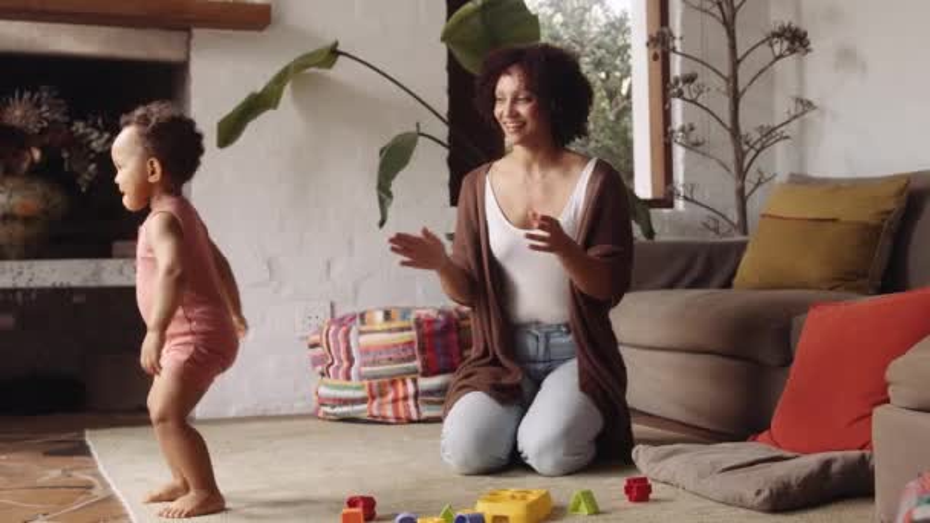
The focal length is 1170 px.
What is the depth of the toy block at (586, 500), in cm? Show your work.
Edge pixels: (568, 507), (599, 507)
Physical span ≈ 5.8 cm
Apparent span = 599 − 568 = 31 px
Distance = focal length × physical span ÷ apparent span = 1170 × 5.8 ÷ 31 = 218.9 cm
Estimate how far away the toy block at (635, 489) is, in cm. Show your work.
Edge pixels: (623, 489), (652, 489)
Physical span ≈ 5.5 cm
Apparent span = 652 − 623 = 29 px
Distance = focal length × physical span ÷ apparent span = 1170 × 5.5 ÷ 29 = 221.9 cm
